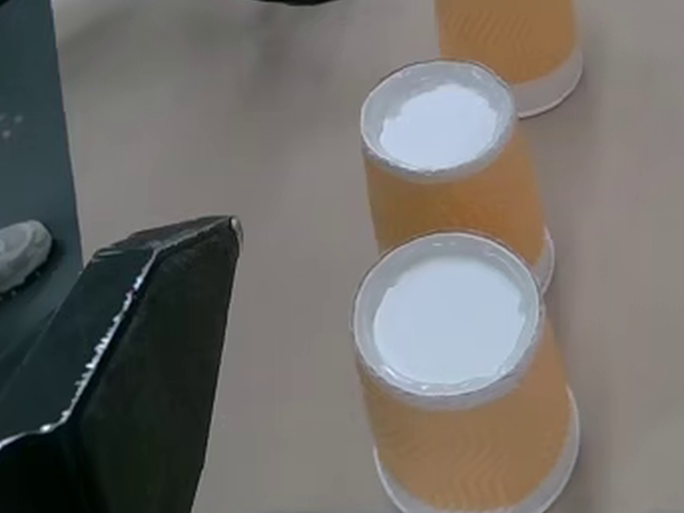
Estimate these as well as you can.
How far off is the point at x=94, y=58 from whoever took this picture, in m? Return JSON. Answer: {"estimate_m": 0.441}
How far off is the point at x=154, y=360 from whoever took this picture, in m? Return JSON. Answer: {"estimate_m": 0.074}
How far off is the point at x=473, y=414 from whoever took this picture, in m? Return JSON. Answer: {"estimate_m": 0.209}
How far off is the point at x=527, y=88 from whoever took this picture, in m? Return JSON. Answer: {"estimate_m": 0.346}
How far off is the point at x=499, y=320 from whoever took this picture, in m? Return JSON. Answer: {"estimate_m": 0.208}
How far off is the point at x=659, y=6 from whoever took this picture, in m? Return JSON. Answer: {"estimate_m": 0.376}
